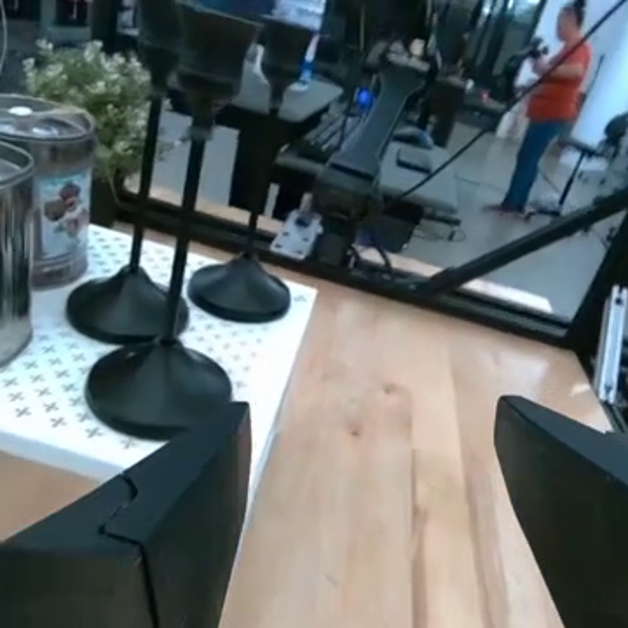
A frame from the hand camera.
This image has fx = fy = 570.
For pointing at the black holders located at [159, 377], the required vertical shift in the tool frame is down.
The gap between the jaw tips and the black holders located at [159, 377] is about 168 millimetres.
